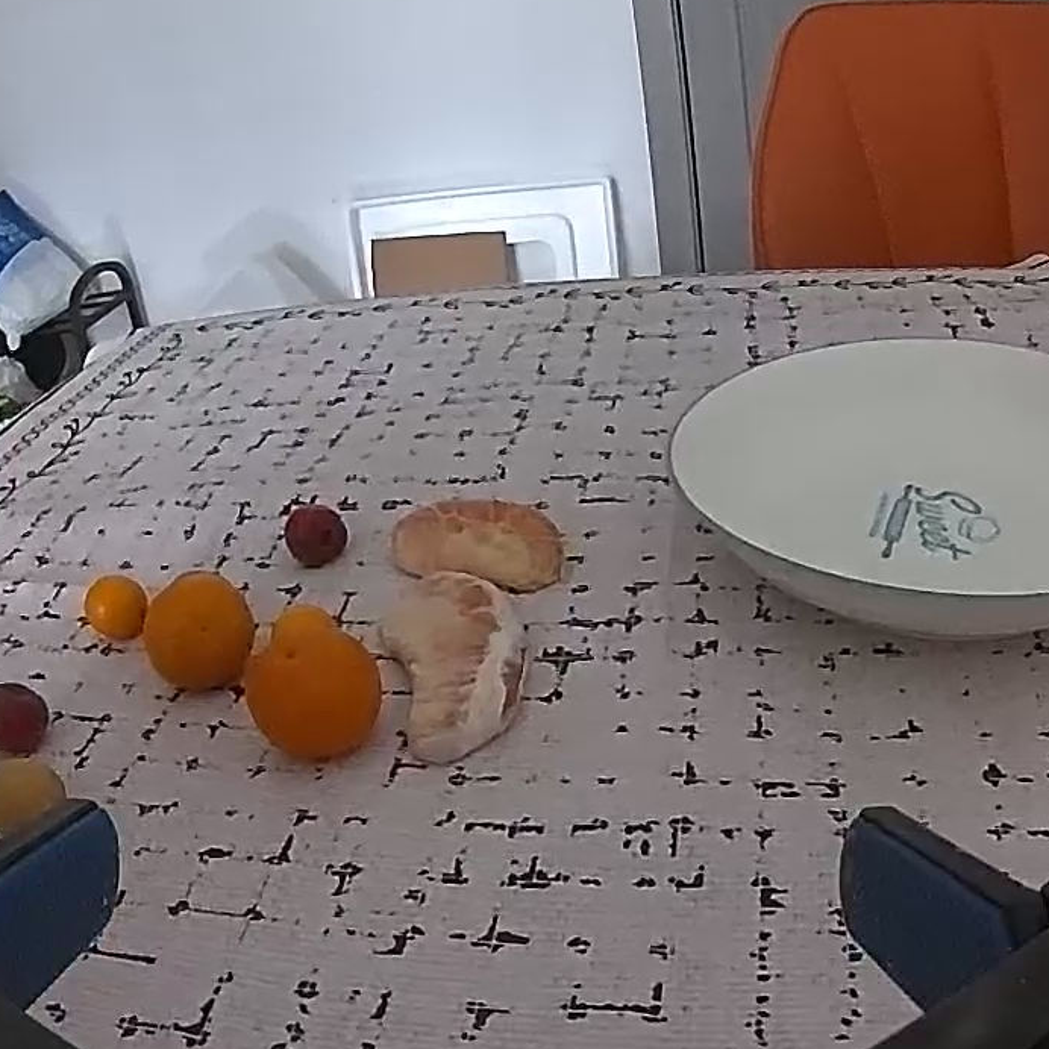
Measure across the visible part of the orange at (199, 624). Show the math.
Physical span: about 4.1 cm
Edge pixels: (199, 572), (199, 690)
Span in the image = 690 - 572 = 118 px
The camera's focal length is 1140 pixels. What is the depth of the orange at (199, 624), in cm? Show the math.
Distance = focal length * physical span / span in the image = 1140 * 4.1 / 118 = 39.6 cm
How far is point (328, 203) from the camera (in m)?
2.011
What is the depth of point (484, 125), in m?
1.878
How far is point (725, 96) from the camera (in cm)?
175.6
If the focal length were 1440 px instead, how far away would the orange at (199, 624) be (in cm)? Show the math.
Distance = focal length * physical span / span in the image = 1440 * 4.1 / 118 = 50.0 cm
